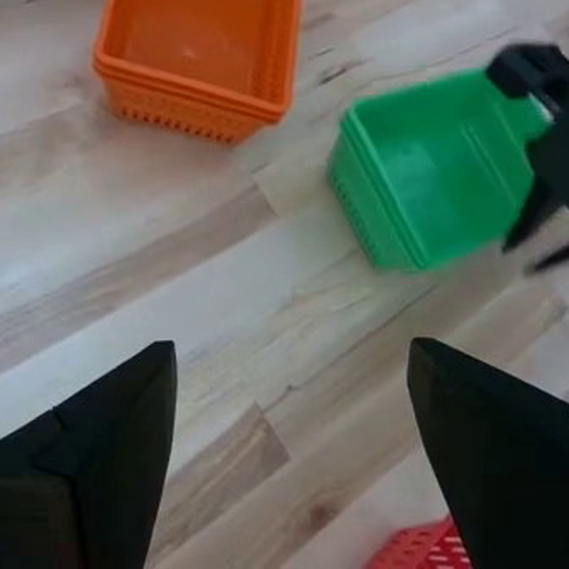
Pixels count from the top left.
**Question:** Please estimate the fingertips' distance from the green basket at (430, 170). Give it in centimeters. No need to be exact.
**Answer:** Around 36 centimeters.

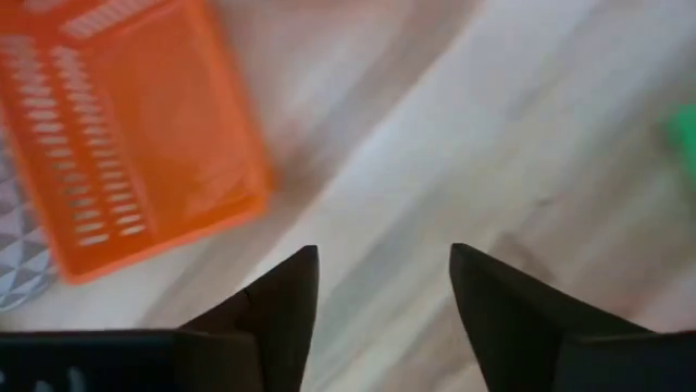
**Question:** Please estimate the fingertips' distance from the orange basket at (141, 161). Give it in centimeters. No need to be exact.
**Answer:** Around 18 centimeters.

